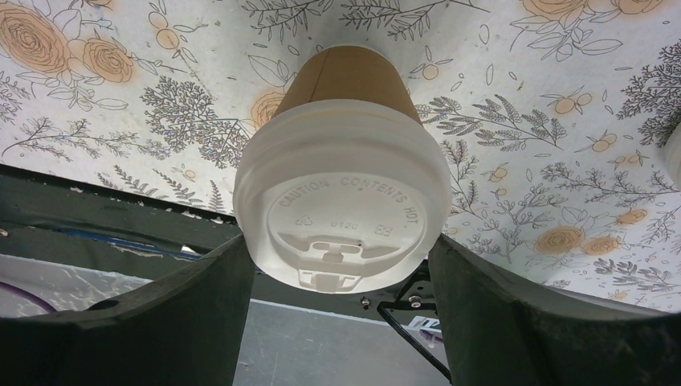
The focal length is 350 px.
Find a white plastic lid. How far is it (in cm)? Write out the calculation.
Position in the image: (344, 199)
Edges: (234, 196), (450, 196)
Size in the image = 450 - 234 = 216 px
Real size ≈ 7.6 cm
Depth = focal length * real size / size in the image = 350 * 7.6 / 216 = 12.3 cm
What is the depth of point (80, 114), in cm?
23.1
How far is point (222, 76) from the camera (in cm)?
20.9
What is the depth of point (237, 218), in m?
0.128
